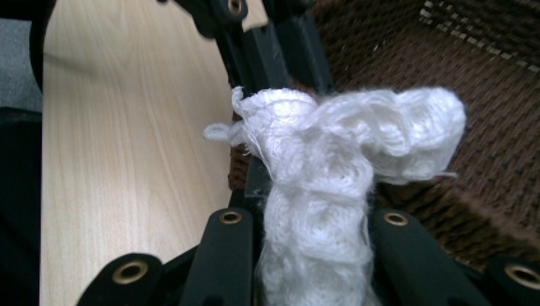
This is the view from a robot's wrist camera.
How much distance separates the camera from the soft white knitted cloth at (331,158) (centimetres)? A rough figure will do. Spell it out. seven centimetres
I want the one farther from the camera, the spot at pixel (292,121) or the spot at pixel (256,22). the spot at pixel (256,22)
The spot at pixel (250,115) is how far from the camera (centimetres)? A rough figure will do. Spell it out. eight centimetres
